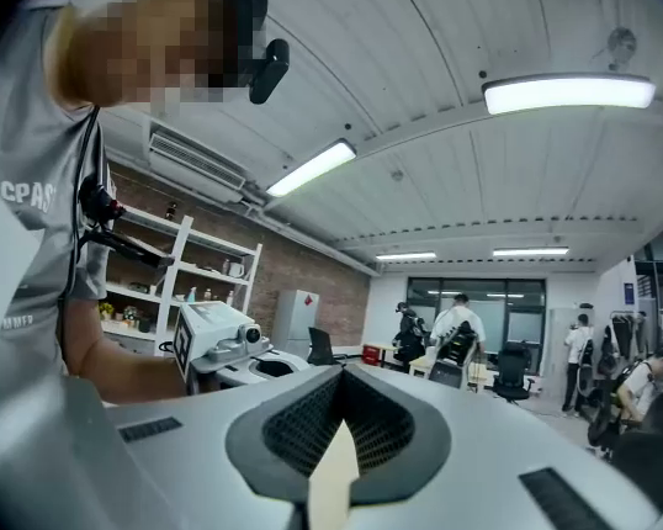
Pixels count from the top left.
Tell me the distance between the camera and point x=417, y=179.
Answer:
2.02 m.
If you measured from the camera, would point x=499, y=367 or point x=340, y=260 be closer?
Answer:
Point x=499, y=367.
I need to know which of point x=256, y=221 and point x=338, y=180 is farther from the camera.
Answer:
Point x=256, y=221.
Are the camera and point x=471, y=229 separated by more than 4.5 m?
Answer:
No.
Give the depth of point x=306, y=165 relative to the camera.
Answer:
1.66 m.
dist point x=471, y=229 to point x=256, y=221?
Answer:
3.58 m.
What's the length of the vector from point x=499, y=367 to point x=417, y=179?
Answer:
3.25 m.
